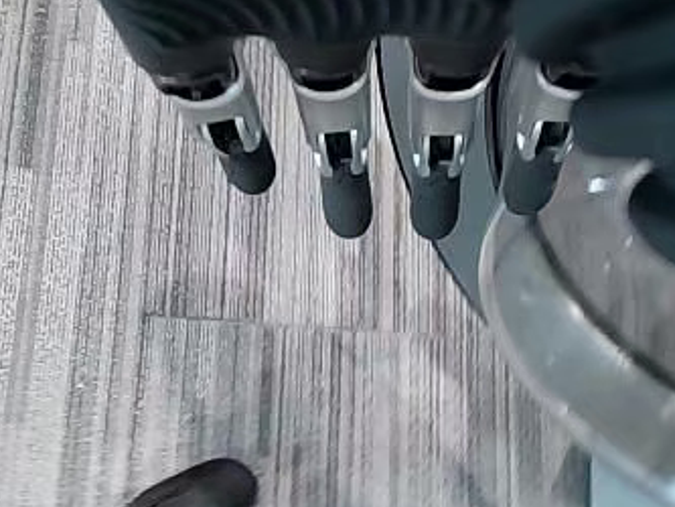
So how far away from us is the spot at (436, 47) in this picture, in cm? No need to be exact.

9 cm

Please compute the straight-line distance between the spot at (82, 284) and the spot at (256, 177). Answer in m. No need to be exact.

0.44 m

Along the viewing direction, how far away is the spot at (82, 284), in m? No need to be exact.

0.56 m

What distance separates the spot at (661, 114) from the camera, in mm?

62 mm

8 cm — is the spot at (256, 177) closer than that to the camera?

No

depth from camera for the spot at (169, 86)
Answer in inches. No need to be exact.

4 in

